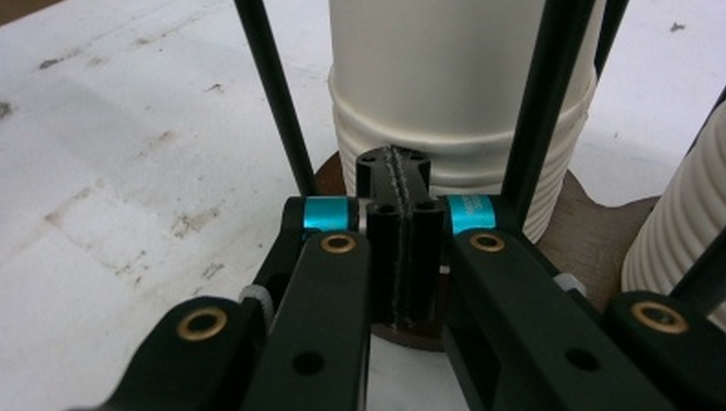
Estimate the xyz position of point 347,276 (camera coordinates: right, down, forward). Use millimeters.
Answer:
(-2, 10, 59)

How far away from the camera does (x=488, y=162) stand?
0.099 meters

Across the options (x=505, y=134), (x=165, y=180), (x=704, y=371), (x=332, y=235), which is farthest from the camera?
(x=165, y=180)

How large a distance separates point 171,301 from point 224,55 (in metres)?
0.198

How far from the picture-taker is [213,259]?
16.0cm

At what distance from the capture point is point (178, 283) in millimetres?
154

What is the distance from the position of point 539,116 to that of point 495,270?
0.028 metres

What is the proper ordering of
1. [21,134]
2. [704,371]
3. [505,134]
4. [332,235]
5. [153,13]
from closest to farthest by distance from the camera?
[704,371] → [332,235] → [505,134] → [21,134] → [153,13]

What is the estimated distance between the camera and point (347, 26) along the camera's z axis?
3.68 inches

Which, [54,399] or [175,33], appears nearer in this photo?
[54,399]

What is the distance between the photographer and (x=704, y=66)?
211 mm

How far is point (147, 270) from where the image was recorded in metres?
0.160

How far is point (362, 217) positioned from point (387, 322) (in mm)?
23

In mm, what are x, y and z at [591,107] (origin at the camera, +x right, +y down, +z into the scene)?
(113, -49, 198)

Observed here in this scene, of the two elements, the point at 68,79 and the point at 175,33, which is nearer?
the point at 68,79

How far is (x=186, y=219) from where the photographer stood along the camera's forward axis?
0.177 meters

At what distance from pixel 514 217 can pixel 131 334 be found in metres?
0.137

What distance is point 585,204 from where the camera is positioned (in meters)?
0.147

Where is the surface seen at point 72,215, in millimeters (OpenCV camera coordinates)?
(-139, 5, 187)

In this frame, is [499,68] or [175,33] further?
[175,33]

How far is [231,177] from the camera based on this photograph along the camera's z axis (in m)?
0.193

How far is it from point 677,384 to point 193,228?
16.8 centimetres

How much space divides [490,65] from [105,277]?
163mm
